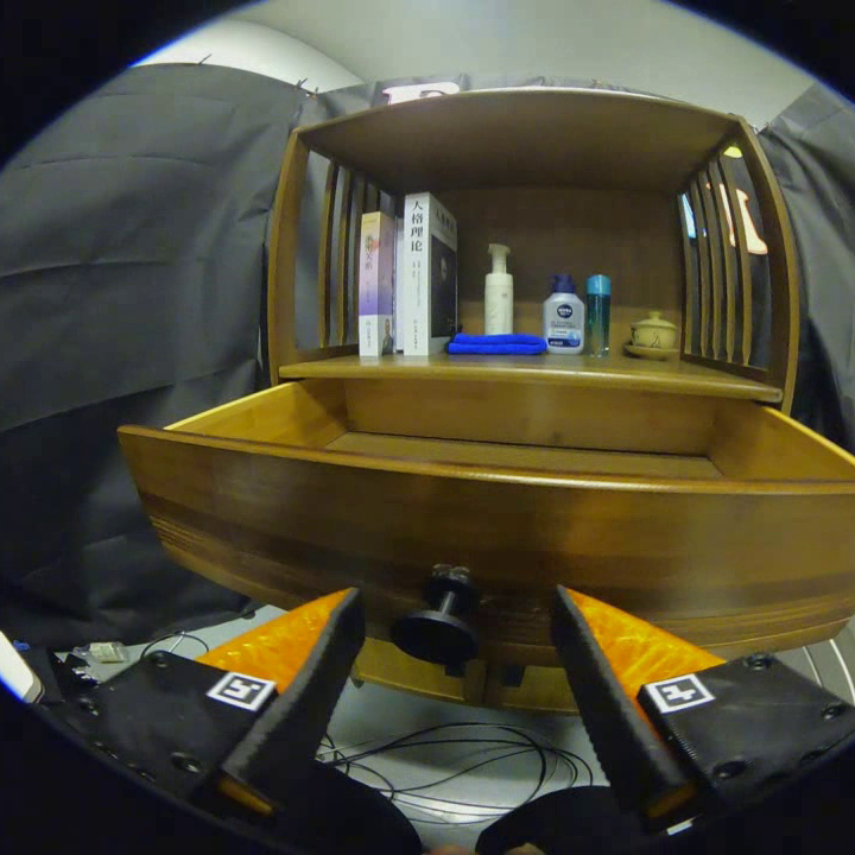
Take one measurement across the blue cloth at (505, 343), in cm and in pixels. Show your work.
True size: about 13.4 cm
Opposite edges: (449, 343), (545, 344)
Apparent size = sqrt((545 - 449)^2 + (344 - 343)^2) = 96 px
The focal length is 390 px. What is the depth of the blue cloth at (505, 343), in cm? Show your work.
Distance from the camera = focal length * true size / apparent size = 390 * 13.4 / 96 = 54.4 cm
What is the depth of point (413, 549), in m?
0.168
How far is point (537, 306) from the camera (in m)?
0.646
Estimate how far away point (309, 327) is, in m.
0.859
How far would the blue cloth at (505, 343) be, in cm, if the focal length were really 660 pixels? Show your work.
Distance from the camera = focal length * true size / apparent size = 660 * 13.4 / 96 = 92.1 cm
